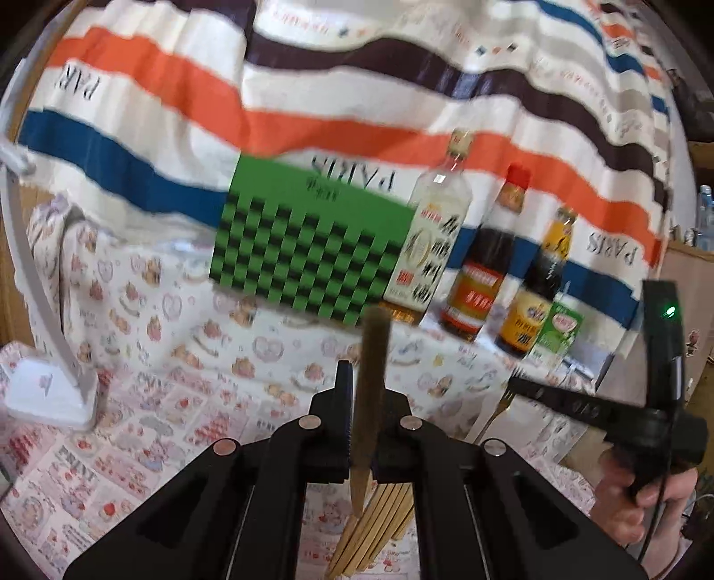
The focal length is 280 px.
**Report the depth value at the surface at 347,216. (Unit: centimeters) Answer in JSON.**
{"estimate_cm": 23.7}

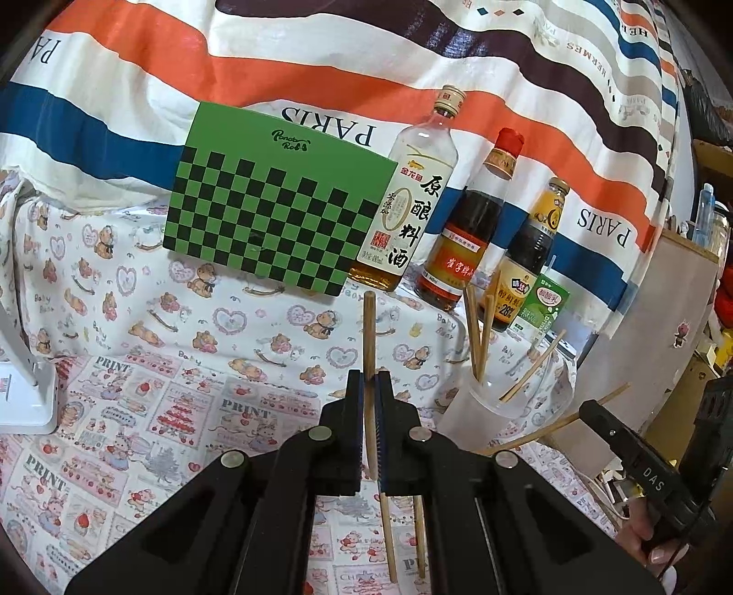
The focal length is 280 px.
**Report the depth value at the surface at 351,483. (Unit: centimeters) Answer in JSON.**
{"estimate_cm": 6.4}

